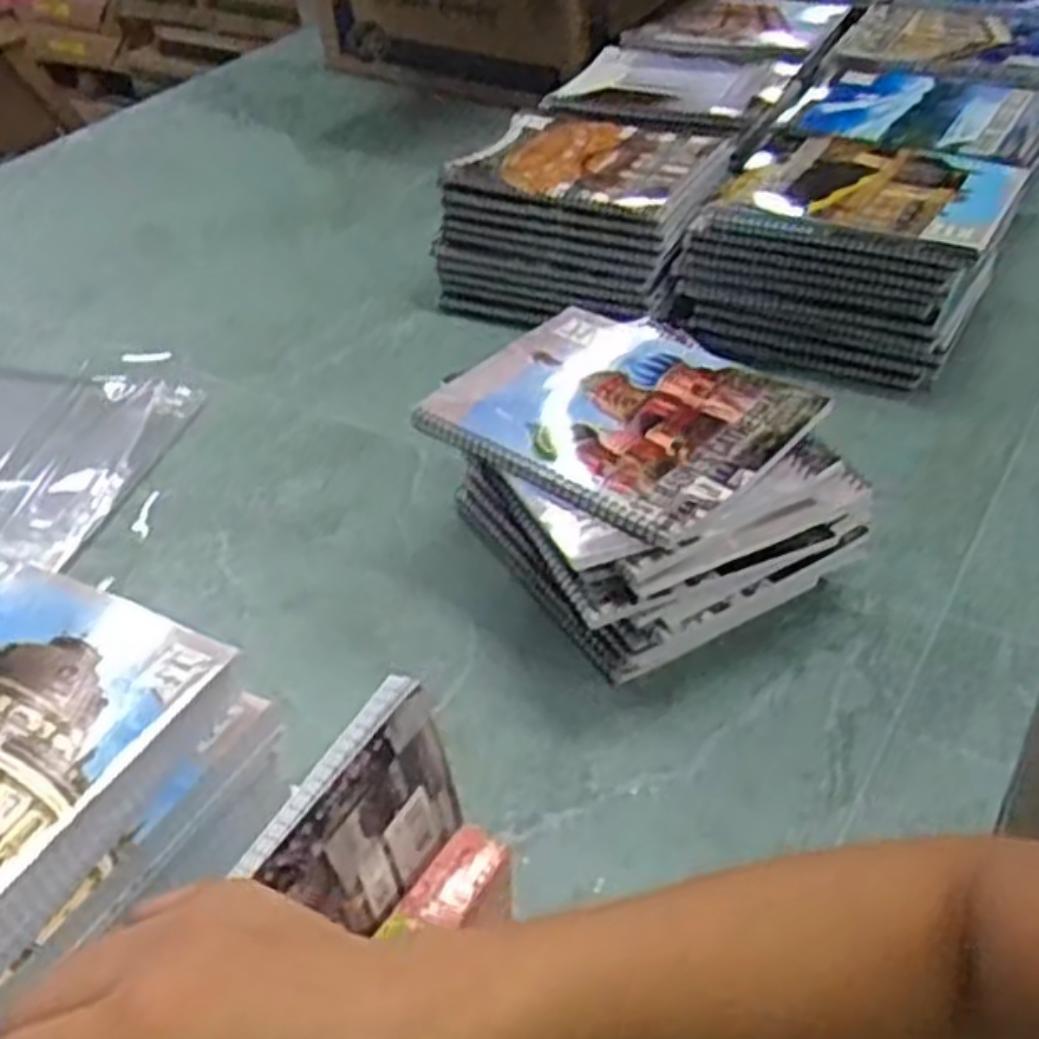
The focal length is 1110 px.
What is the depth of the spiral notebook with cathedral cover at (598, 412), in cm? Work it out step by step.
Endpoints: (414, 420), (830, 399)
Physical size ~ 24.2 cm
Size in pixels = sqrt((830 - 414)**2 + (420 - 399)**2) = 417 px
Distance from the camera = focal length * physical size / size in pixels = 1110 * 24.2 / 417 = 64.4 cm
